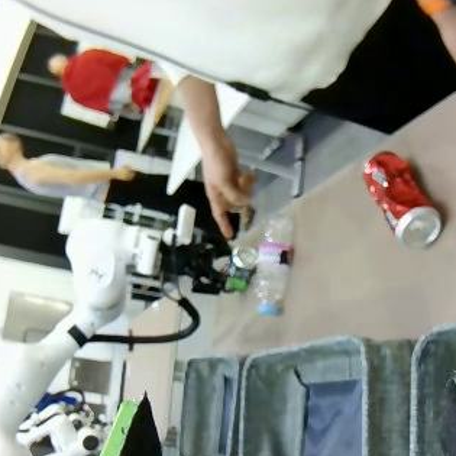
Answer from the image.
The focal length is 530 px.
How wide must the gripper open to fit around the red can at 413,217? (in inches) About 2.0 inches.
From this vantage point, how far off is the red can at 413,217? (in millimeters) About 528 millimeters.
